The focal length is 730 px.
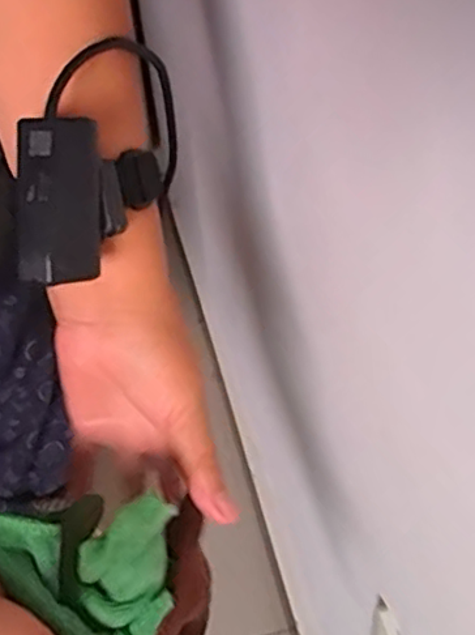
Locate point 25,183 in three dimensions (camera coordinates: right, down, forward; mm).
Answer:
(-88, -56, 298)

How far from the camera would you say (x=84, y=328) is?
1.169 feet

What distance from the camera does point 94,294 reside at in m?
0.349

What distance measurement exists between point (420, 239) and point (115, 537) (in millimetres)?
224

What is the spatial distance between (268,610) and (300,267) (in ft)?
1.655

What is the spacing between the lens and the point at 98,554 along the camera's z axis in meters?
0.335

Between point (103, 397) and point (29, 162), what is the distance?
13.6 cm

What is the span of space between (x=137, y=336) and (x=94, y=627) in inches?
5.23

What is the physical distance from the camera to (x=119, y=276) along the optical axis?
13.69 inches

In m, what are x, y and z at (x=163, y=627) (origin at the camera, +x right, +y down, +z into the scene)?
(-0.032, 0.135, 0.324)

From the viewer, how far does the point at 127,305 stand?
351 mm

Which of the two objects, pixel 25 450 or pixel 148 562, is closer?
pixel 148 562

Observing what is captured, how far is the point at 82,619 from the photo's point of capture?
0.332 meters

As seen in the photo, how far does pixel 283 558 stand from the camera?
0.746m

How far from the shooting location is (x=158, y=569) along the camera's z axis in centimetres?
33.3

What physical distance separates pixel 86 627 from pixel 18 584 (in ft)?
0.118

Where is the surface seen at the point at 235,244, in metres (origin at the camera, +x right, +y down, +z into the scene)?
(-0.002, -0.066, 0.657)

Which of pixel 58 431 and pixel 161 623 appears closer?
pixel 161 623

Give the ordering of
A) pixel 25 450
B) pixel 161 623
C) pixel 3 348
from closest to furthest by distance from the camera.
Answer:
pixel 161 623 < pixel 3 348 < pixel 25 450

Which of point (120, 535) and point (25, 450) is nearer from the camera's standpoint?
point (120, 535)

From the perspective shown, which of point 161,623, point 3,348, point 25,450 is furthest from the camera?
point 25,450

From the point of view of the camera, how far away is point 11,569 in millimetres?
330
